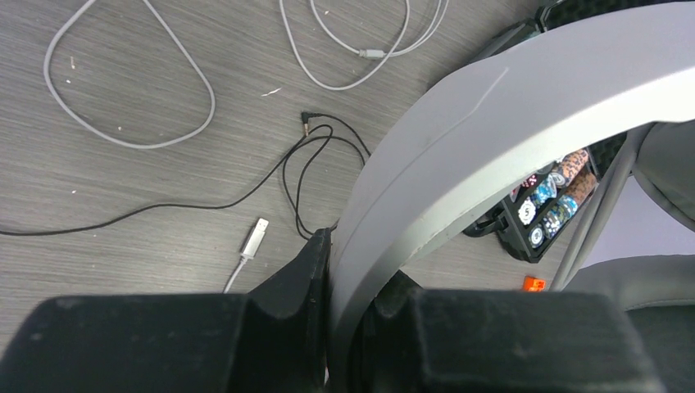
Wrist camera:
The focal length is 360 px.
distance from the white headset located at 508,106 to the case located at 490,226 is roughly 51.7 centimeters
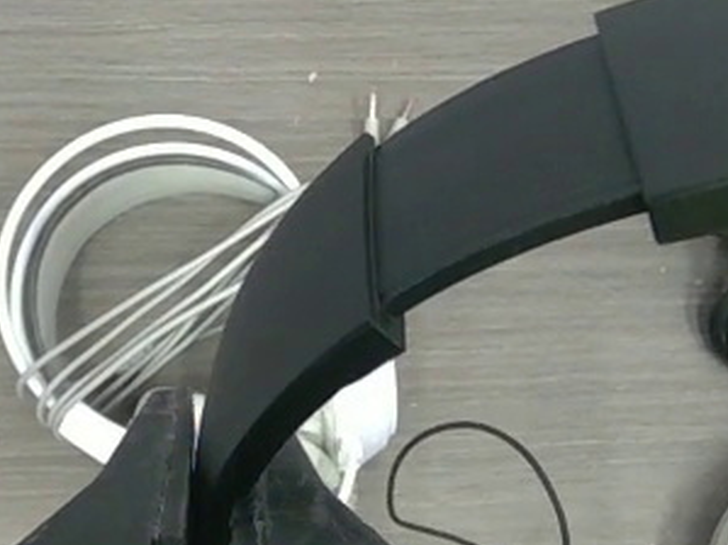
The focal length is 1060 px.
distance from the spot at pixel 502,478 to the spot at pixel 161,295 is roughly 21.3 centimeters
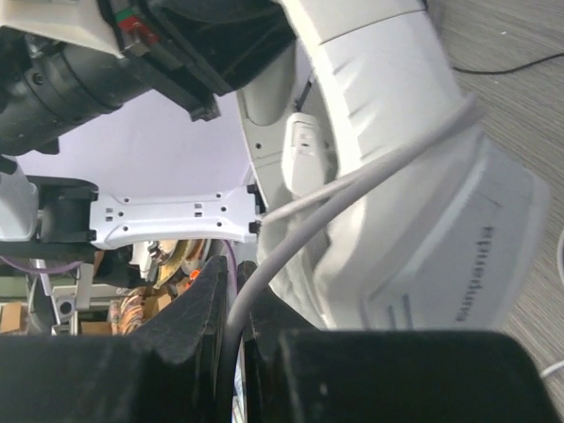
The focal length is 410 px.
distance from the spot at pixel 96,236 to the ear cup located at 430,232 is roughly 40.4 centimeters
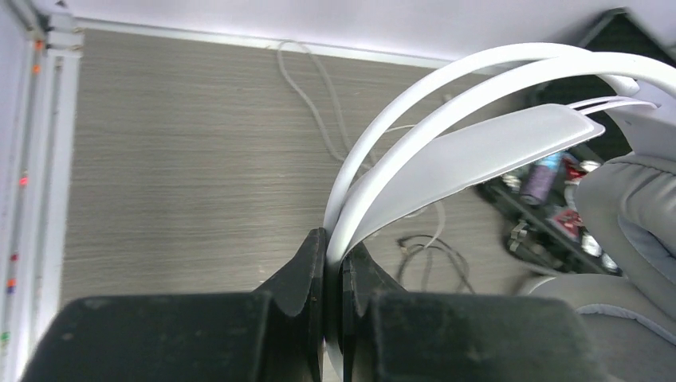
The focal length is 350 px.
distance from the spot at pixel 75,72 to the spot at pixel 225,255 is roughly 34.1 centimeters
